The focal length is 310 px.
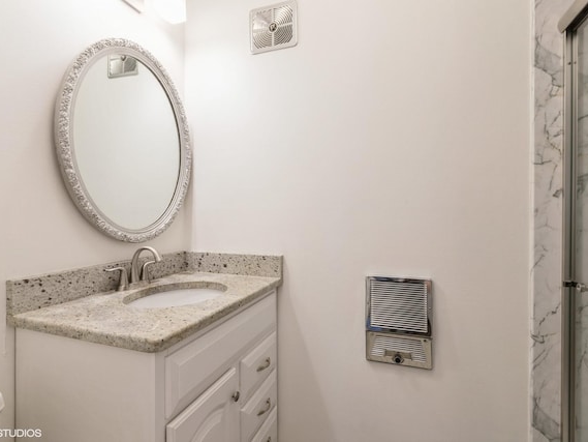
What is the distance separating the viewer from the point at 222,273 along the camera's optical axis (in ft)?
4.97

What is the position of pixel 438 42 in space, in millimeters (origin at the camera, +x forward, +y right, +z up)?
(1226, 572, 705)

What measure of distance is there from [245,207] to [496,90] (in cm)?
113

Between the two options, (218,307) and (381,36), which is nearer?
(218,307)

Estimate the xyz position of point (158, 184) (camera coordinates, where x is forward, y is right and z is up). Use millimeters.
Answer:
(1396, -627, 167)

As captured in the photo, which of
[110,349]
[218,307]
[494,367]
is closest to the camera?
[110,349]

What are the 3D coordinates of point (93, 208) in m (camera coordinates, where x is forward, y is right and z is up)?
(1.09, -0.72, 0.04)

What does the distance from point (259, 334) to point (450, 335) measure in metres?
0.76

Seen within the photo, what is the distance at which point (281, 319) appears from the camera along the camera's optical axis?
1.44 m

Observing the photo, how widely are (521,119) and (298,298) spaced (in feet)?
3.72

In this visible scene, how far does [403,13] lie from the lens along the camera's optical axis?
1.26 m

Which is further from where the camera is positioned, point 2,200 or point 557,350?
point 557,350

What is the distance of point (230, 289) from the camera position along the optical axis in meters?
1.21

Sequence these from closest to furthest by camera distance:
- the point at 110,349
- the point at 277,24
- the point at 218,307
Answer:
the point at 110,349 < the point at 218,307 < the point at 277,24

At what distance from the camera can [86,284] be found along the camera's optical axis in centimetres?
108

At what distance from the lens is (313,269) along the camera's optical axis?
55.0 inches

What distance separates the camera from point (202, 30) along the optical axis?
1.56 meters

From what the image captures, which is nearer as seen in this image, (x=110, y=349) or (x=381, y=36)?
(x=110, y=349)

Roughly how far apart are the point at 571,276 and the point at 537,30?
87 cm

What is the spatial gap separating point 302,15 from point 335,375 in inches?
64.4

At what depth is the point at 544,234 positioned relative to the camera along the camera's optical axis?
111 cm

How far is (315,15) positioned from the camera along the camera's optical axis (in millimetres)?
1379

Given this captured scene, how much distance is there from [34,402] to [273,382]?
857 mm
